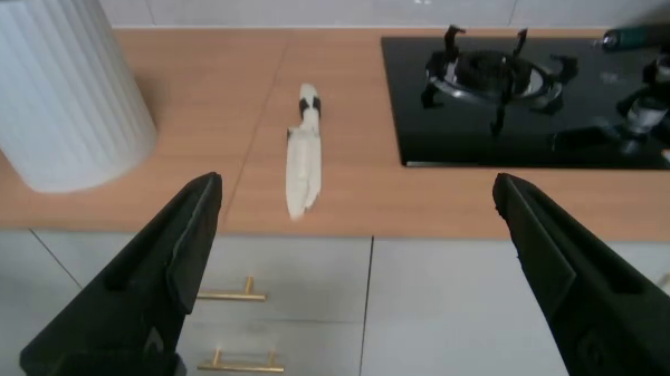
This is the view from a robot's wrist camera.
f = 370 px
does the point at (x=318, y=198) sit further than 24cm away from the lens yes
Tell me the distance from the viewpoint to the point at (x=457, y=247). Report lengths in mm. Around 367mm.
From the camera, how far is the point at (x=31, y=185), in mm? Somewhere near 405mm.
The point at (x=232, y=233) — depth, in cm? It's roughly 36.6cm from the lens.
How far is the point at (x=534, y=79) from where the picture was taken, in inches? The camera is 22.1in from the point at (x=534, y=79).
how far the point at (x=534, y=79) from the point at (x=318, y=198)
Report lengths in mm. That's roughly 408mm.
